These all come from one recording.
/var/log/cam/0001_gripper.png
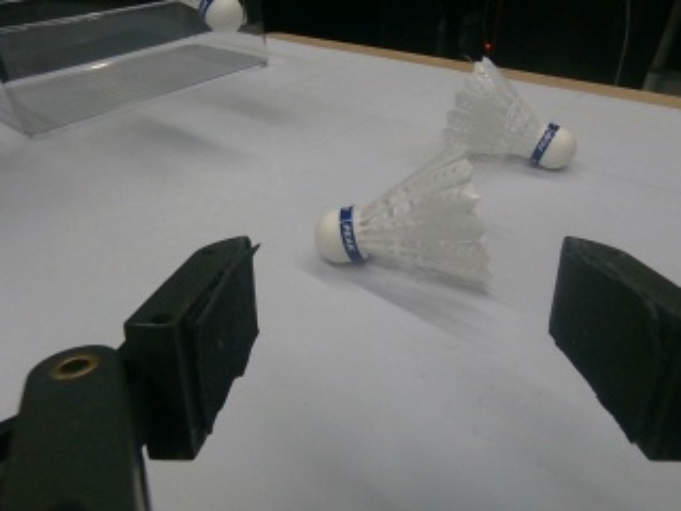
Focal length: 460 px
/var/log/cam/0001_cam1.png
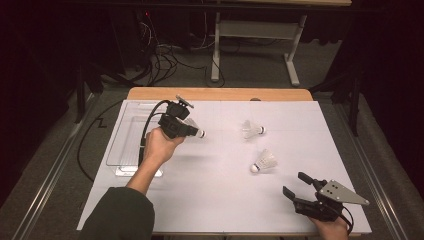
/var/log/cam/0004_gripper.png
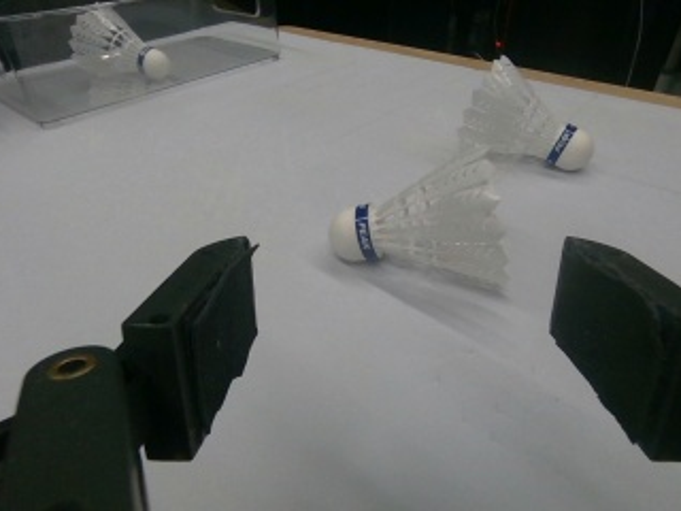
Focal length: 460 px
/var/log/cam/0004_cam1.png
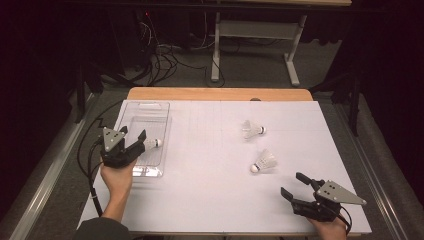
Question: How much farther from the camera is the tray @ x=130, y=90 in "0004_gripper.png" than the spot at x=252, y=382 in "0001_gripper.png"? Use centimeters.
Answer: 23.2 centimeters.

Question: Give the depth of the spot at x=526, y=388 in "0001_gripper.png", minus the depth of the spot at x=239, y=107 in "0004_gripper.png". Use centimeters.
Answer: -23.1 centimeters.

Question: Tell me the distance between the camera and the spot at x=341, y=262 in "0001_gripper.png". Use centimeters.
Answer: Approx. 22.0 centimeters.

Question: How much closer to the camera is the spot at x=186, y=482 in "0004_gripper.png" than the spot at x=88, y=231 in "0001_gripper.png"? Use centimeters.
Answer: 12.1 centimeters.

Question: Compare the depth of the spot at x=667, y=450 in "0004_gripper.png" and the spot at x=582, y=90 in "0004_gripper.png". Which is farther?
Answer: The spot at x=582, y=90 in "0004_gripper.png".

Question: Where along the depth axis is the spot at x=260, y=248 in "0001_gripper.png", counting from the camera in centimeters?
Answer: Approx. 23.9 centimeters.

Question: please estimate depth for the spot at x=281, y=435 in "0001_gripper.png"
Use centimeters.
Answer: Approx. 15.4 centimeters.

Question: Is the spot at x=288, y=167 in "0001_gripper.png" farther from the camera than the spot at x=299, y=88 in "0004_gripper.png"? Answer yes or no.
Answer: No.

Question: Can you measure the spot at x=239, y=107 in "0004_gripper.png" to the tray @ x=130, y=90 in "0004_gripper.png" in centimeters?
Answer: Approx. 9.7 centimeters.

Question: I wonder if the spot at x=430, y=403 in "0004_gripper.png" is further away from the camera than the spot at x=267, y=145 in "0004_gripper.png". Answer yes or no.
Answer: No.

